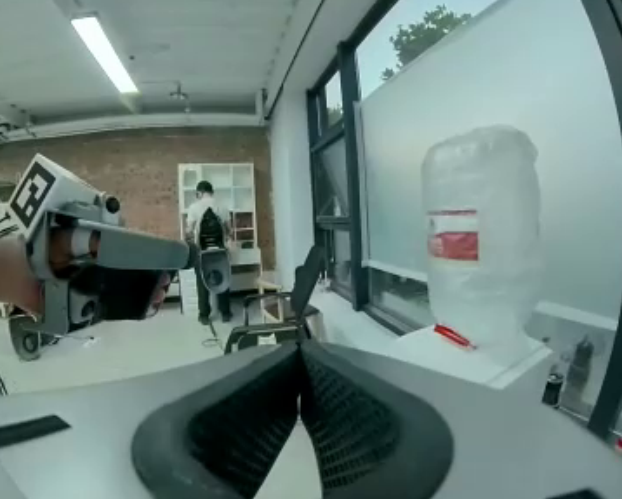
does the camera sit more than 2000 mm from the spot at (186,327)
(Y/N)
Y
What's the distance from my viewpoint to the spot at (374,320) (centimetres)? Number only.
193.4
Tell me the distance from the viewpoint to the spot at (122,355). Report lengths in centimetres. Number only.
206.5
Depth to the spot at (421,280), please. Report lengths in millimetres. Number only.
1484
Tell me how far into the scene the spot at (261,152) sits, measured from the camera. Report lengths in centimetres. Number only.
360.0
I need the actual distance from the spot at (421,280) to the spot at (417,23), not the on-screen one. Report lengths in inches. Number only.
59.1
